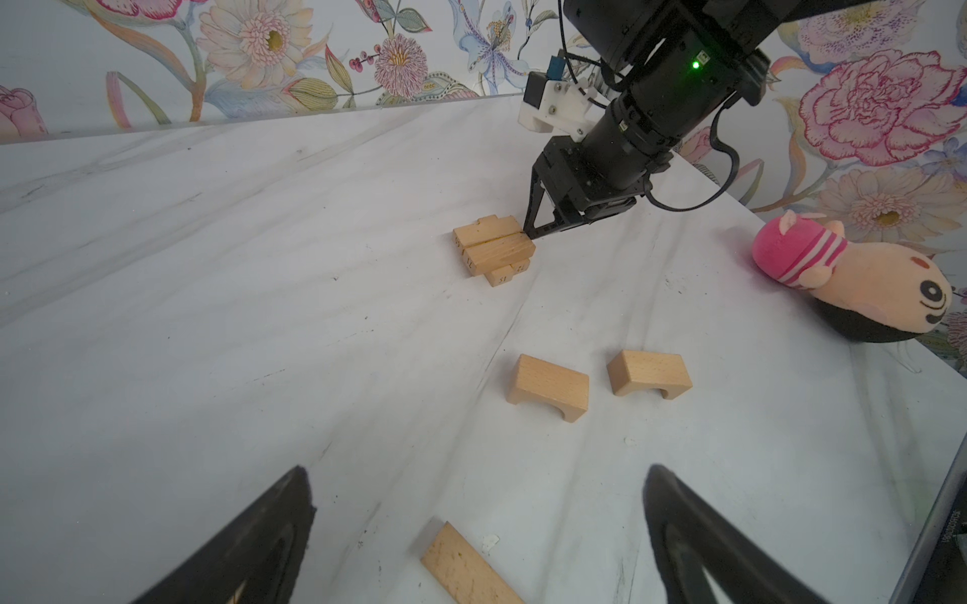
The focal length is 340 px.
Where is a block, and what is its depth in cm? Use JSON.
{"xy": [559, 386], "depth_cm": 27.0}
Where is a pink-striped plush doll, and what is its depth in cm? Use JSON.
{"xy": [881, 290], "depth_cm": 35.3}
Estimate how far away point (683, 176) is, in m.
0.569
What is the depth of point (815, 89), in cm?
49.7
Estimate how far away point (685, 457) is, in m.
0.287
